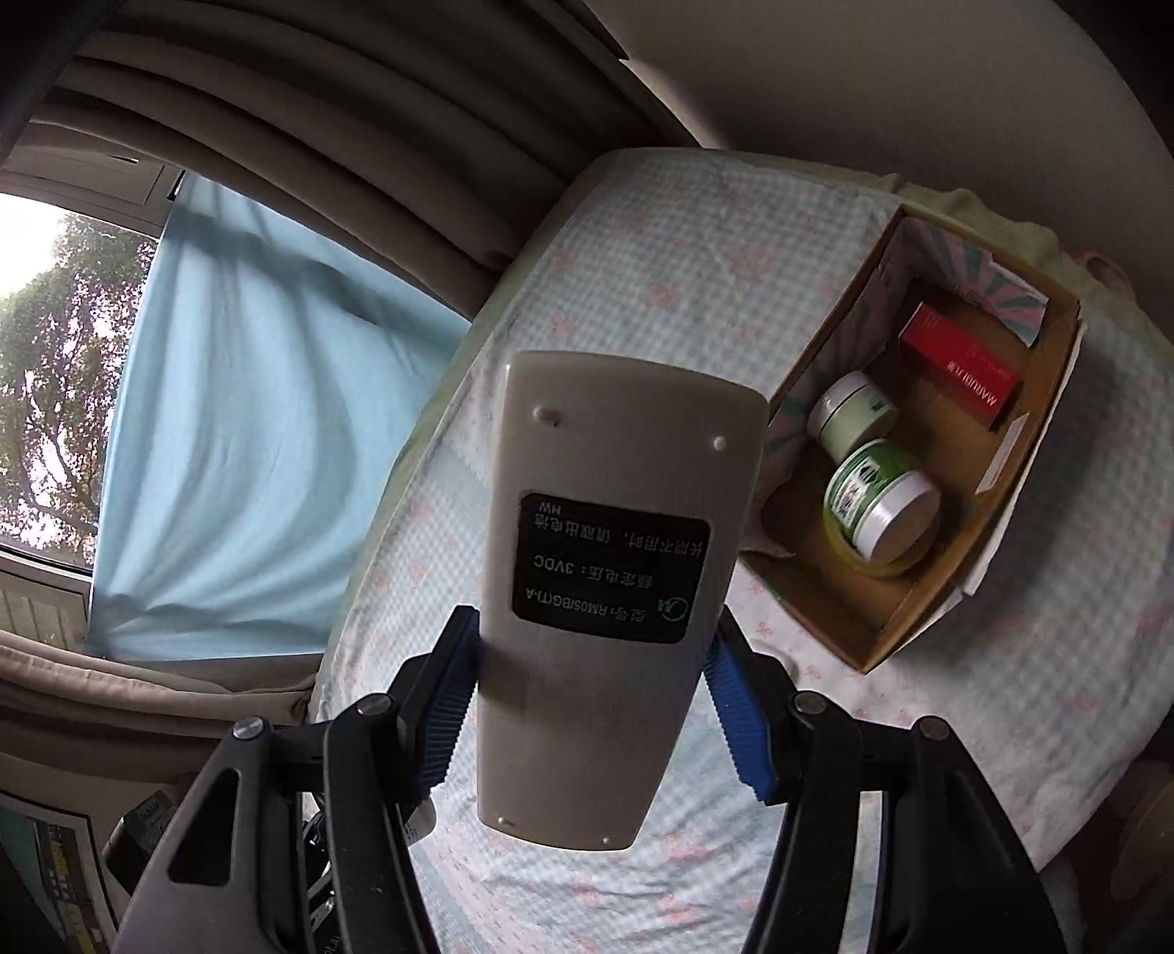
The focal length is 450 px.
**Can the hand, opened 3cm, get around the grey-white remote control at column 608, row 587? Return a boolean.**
False

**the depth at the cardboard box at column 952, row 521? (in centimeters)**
I'd estimate 25.7cm.

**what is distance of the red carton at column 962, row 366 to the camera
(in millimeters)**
Around 241mm.

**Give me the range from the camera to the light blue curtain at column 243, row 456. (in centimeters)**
Its depth is about 75.8cm.

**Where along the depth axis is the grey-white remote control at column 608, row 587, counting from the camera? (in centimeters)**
It's about 9.3cm away.

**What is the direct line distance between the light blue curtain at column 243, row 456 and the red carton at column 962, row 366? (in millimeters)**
My estimate is 1149mm.

